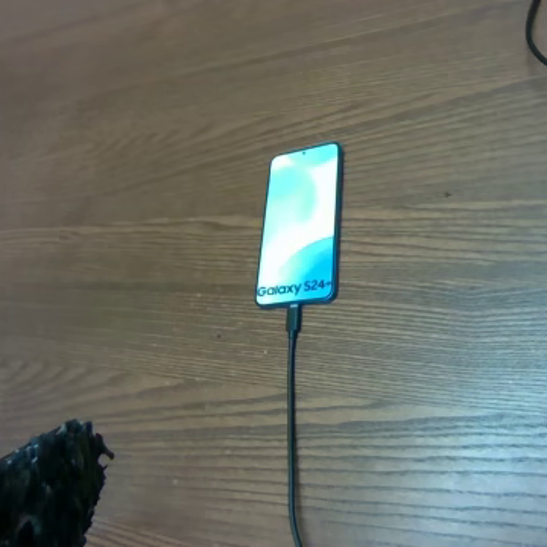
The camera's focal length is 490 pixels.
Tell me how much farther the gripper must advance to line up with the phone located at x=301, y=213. 357 mm forward.
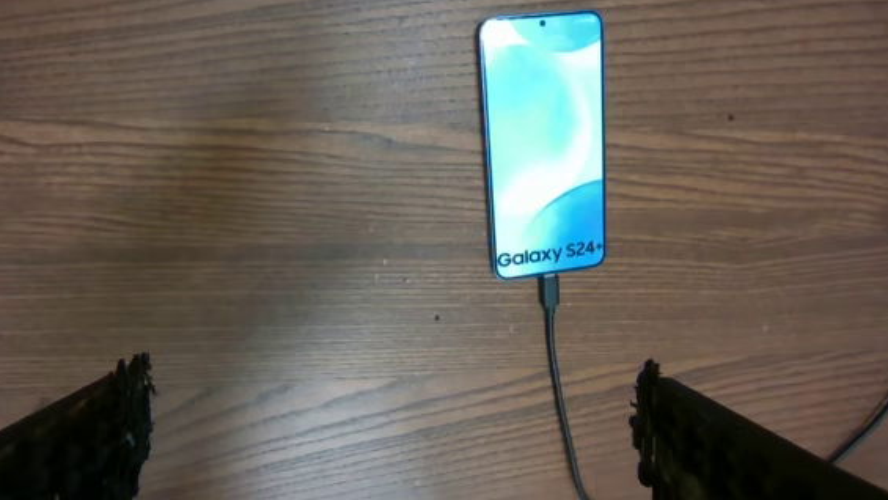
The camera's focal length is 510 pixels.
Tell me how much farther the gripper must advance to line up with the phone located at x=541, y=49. 238 mm forward.
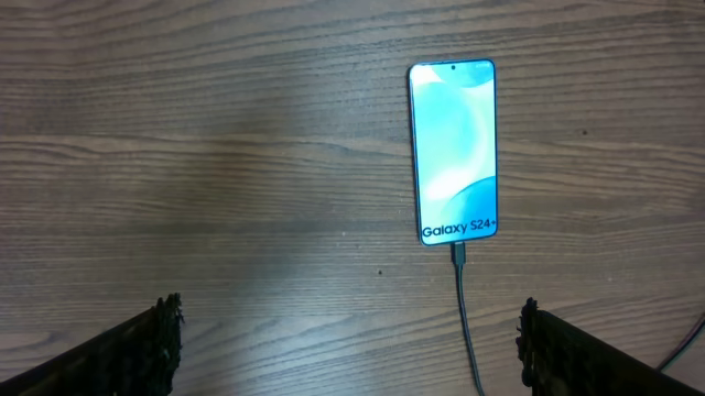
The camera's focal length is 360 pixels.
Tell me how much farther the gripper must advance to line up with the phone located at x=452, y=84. 239 mm forward.
